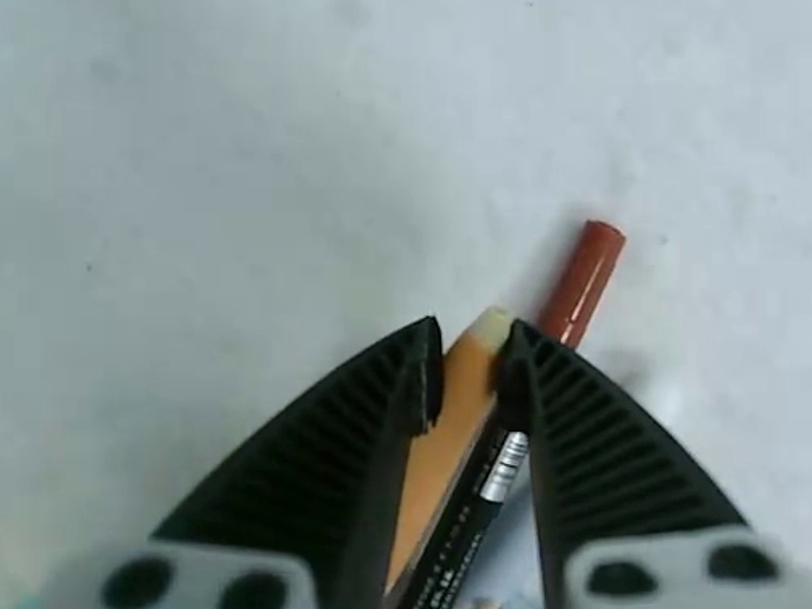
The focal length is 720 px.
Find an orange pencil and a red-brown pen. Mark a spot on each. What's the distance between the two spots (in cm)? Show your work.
Orange pencil: pixel (459, 392), depth ≈ 13.5 cm
Red-brown pen: pixel (588, 268), depth ≈ 16.8 cm
Offset across the image ≈ 3.6 cm
Depth offset = 16.8 − 13.5 = 3.3 cm
Distance = √(offset across the image² + depth offset²) = √(3.6² + 3.3²) = 4.9 cm
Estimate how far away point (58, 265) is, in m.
0.19
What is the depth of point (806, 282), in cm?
16.6
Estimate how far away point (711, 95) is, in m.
0.16
